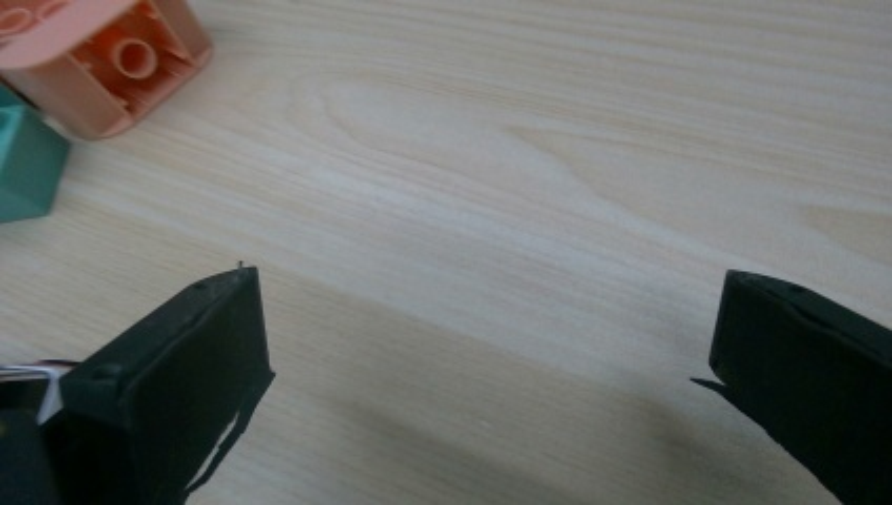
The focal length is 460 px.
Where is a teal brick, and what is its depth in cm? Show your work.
Location: (24, 158)
Endpoints: (34, 108), (34, 217)
Size in pixels = 217 - 108 = 109 px
Real size ≈ 3.7 cm
Distance from the camera = focal length · real size / size in pixels = 460 · 3.7 / 109 = 15.6 cm
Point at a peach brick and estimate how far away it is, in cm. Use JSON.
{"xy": [108, 64], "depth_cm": 15.3}
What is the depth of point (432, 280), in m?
0.13
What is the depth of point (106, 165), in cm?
15.8
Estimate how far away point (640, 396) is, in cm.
10.8
